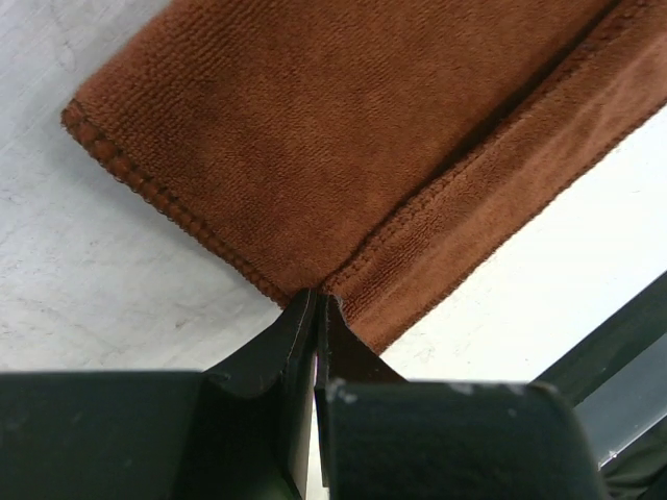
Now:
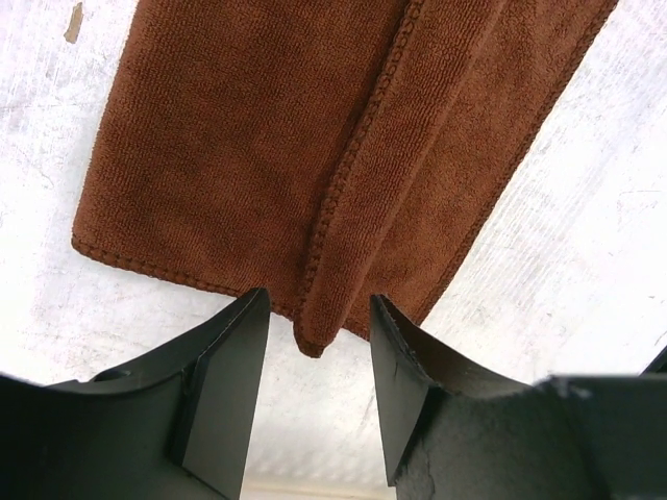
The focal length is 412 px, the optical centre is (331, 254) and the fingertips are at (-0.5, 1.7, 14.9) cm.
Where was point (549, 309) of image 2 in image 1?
[470, 358]
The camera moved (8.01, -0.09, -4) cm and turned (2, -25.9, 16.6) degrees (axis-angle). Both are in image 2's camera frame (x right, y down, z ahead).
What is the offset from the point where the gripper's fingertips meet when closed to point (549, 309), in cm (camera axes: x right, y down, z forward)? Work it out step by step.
Same point in image 1: (470, 358)
Lens distortion: small
With the camera's turn undone = (470, 358) rotated by (-2, 25.9, -16.6) degrees = (778, 319)
Parallax in x = 778 − 549 = 229 px
Pixels from centre = 778 − 331 = 447 px
Depth = (focal length × move right − pixels from centre × move ahead) / parallax = (412 × 8.01 − 447 × (-4)) / 229 = (3300.12 − (-1788)) / 229 = 5088.12 / 229 = 22.2 cm
Right of the camera ≈ 11.9 cm
Down from the camera ≈ 3.0 cm
From the fingertips = (right, down, depth) − fingertips = (11.9, 3.0, 22.2) − (-0.5, 1.7, 14.9) = (12.4, 1.3, 7.3) cm
Between the fingers? no
